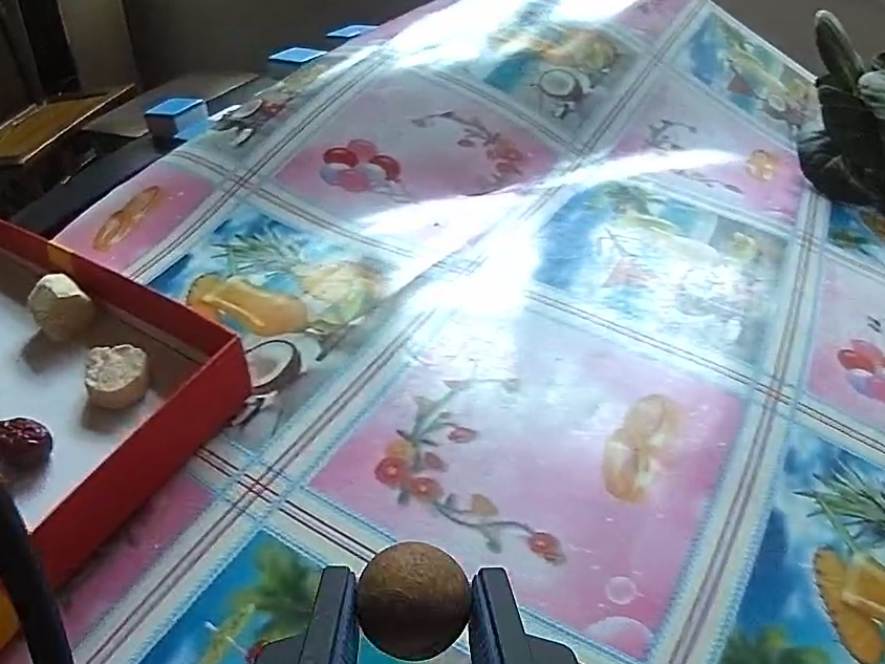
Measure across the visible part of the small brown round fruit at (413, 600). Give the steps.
Actual size: about 2.2 cm
Edges: (413, 542), (413, 660)
Size in pixels = 660 - 542 = 118 px
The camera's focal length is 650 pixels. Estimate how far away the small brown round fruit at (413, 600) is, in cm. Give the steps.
Depth = focal length * actual size / size in pixels = 650 * 2.2 / 118 = 12.1 cm
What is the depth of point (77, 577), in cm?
20.1
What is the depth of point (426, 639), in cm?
11.3
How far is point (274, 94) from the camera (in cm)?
38.1
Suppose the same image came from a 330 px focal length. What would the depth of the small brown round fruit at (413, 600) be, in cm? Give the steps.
Depth = focal length * actual size / size in pixels = 330 * 2.2 / 118 = 6.2 cm
